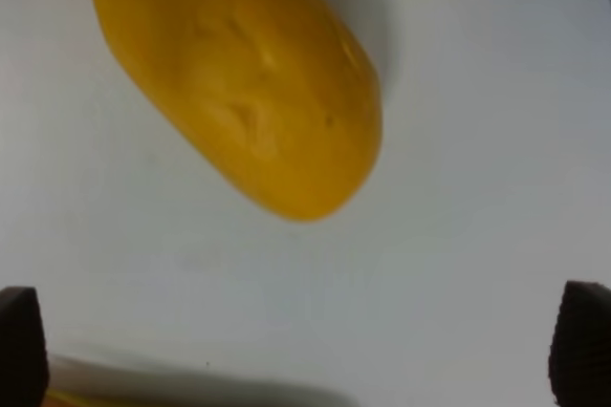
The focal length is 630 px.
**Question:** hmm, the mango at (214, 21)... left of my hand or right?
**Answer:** Left.

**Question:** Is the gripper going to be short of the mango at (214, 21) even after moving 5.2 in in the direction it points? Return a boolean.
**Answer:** False

